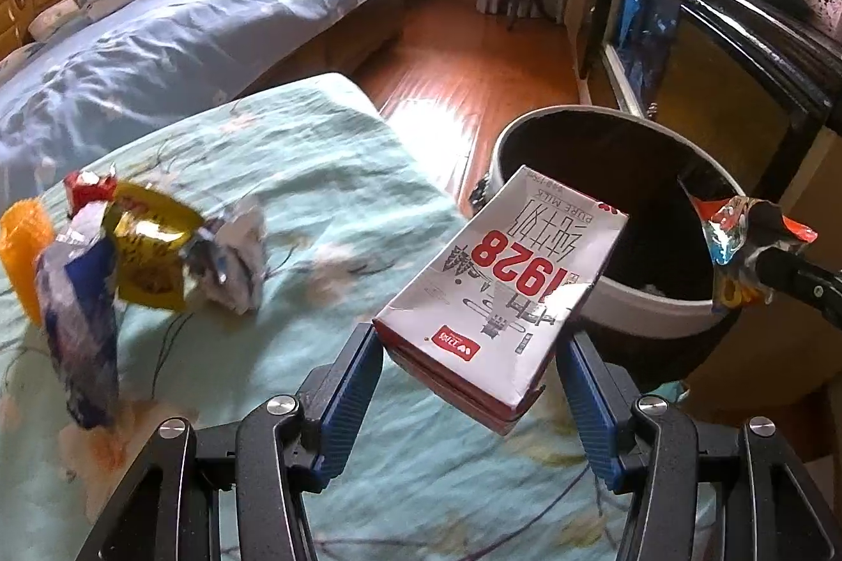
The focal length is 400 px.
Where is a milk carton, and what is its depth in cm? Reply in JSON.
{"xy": [510, 284], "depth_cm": 11.7}
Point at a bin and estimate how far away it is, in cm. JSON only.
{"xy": [637, 316], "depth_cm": 18.0}
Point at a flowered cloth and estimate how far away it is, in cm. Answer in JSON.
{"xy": [358, 501], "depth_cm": 13.2}
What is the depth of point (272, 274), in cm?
20.9
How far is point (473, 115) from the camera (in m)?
1.289
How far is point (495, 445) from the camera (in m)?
0.155
